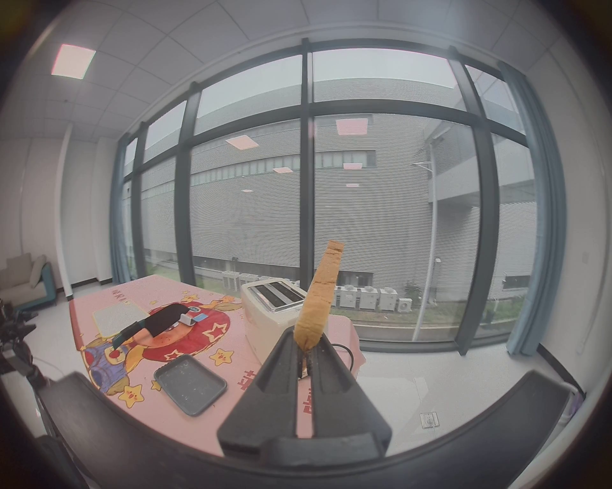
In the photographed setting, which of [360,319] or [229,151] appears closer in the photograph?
[360,319]

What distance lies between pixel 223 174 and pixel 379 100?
1.535 m

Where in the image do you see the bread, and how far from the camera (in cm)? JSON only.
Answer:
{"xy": [320, 294], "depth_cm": 8.3}

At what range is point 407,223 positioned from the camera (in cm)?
108.0

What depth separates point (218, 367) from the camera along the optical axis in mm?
302

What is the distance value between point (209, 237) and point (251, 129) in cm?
117.7

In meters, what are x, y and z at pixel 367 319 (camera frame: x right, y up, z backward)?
(0.520, -0.628, -1.268)

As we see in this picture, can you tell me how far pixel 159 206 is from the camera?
5.936 ft

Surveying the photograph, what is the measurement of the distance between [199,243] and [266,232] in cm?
90.8

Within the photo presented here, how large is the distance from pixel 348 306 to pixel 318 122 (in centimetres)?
152.4

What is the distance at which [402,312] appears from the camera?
1182 millimetres

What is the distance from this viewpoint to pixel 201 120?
147.5 centimetres

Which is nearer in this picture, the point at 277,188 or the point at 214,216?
the point at 277,188

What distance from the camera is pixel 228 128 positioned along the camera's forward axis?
52.67 inches

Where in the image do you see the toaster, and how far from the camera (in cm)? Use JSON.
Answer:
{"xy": [274, 315], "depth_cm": 28.2}

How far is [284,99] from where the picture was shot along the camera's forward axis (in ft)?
3.861

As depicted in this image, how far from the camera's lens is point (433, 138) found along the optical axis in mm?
908

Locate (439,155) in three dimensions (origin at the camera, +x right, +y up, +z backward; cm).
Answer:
(98.5, 65.4, -91.7)

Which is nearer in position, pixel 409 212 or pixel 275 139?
pixel 409 212
